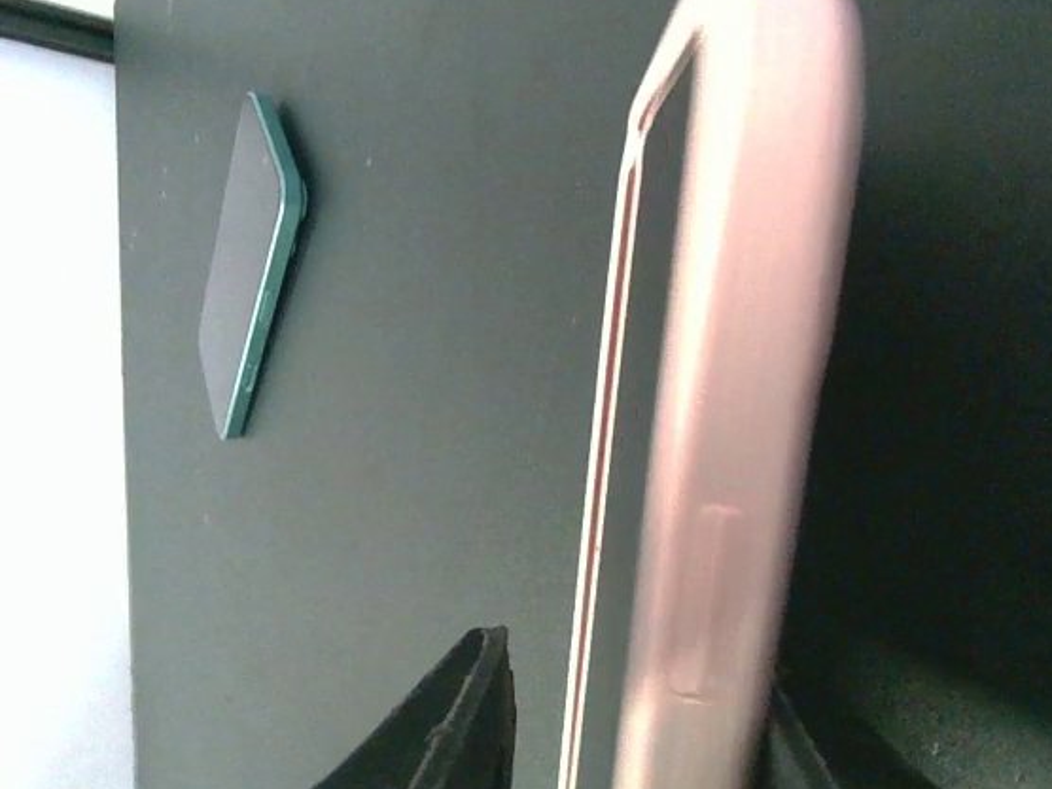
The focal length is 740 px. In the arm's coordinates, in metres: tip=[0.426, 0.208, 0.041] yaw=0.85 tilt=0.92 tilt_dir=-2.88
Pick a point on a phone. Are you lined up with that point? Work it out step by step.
Phone: pixel (267, 193)
Spot straight below the gripper: (777, 613)
Error right in the picture ~ -0.218 m
Error up in the picture ~ 0.115 m
Picture right, in the arm's axes = (cos(yaw), sin(yaw)) = (cos(0.85), sin(0.85)) = (0.660, 0.751)
Picture up, in the arm's axes = (-sin(yaw), cos(yaw)) = (-0.751, 0.660)
Move = error right * picture right + error up * picture up = -0.218 * (0.660, 0.751) + 0.115 * (-0.751, 0.660) = (-0.230, -0.088) m
Target = tip + move = (0.426, 0.208) + (-0.230, -0.088) = (0.196, 0.120) m
Length of the move = sqrt((-0.230)**2 + (-0.088)**2) = 0.246 m
Lined up (within 0.02 m)? 0.246 >= 0.02, so no
